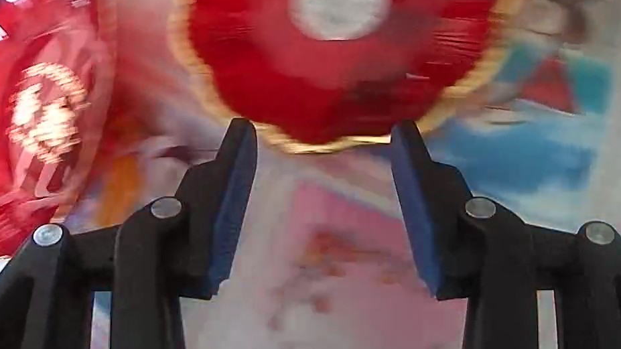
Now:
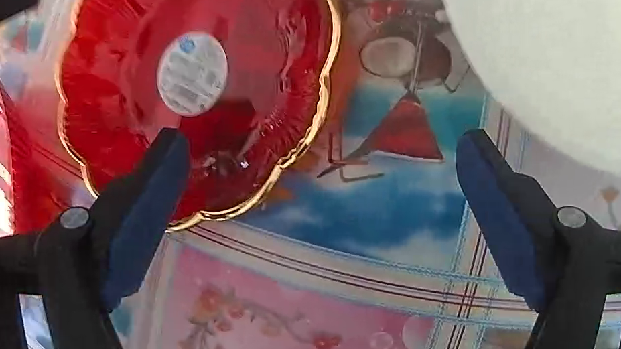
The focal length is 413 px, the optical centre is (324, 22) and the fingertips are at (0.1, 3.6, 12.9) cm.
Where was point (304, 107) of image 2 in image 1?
[471, 47]
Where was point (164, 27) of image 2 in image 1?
out of view
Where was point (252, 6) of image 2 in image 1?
out of view
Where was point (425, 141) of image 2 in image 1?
[566, 96]
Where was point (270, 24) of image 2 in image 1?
out of view
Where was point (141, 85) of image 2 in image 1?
[280, 3]
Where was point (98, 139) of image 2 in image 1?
[227, 49]
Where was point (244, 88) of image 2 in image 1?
[402, 22]
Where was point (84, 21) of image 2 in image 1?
out of view
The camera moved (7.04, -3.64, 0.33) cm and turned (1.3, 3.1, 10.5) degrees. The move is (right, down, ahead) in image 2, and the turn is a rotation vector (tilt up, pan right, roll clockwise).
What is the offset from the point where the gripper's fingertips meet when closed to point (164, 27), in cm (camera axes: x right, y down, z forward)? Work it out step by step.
Match in image 1: out of view, so can't triangulate
Estimated depth ≈ 22.0 cm
Right of the camera ≈ -9.0 cm
Down from the camera ≈ 0.3 cm
Offset = (right, down, depth) - fingertips = (-9.0, 0.3, 22.0) - (0.1, 3.6, 12.9) = (-9.1, -3.3, 9.1) cm
Would closing now pinch that exact spot? no
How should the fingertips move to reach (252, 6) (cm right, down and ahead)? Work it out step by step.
Match in image 1: out of view, so can't triangulate
Estimated depth ≈ 20.9 cm
Right of the camera = (x - centre x) · depth / focal length = (252 - 324) · 20.9 / 413 = -3.6 cm
Down from the camera = (y - centre y) · depth / focal length = (6 - 22) · 20.9 / 413 = -0.8 cm
Offset = (right, down, depth) - fingertips = (-3.6, -0.8, 20.9) - (0.1, 3.6, 12.9) = (-3.7, -4.4, 8.0) cm
Would closing now pinch that exact spot? no
